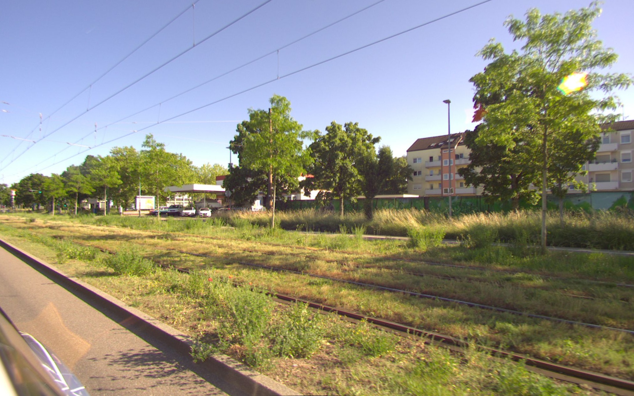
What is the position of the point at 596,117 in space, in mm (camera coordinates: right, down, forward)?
(6927, -1887, 8018)

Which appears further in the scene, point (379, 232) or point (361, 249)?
point (379, 232)

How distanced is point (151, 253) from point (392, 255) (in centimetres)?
773

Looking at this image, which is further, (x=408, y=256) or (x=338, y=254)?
(x=338, y=254)

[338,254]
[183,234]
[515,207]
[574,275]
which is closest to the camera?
[574,275]

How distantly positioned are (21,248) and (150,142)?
41.1 ft

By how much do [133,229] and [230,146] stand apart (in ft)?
54.5

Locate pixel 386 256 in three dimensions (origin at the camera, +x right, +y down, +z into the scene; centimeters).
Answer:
(221, 172, 981)

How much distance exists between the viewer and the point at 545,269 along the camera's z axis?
24.3 feet

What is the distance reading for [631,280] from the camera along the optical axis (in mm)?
6324

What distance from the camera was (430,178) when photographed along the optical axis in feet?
225

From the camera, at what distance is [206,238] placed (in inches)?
656

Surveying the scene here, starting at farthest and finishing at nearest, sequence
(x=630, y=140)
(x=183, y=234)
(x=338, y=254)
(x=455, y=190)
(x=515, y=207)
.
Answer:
(x=455, y=190) → (x=630, y=140) → (x=515, y=207) → (x=183, y=234) → (x=338, y=254)

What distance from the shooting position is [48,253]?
34.6 feet

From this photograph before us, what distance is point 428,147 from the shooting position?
7139 cm

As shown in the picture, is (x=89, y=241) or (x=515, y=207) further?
(x=515, y=207)

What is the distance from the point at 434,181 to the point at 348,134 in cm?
3971

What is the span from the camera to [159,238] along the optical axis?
16942 millimetres

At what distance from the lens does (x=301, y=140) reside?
15060mm

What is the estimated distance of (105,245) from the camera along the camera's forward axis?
12875mm

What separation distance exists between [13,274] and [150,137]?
1654cm

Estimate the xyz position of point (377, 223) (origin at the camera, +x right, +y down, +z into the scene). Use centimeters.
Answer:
(384, 151, 1927)

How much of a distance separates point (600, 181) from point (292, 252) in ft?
198
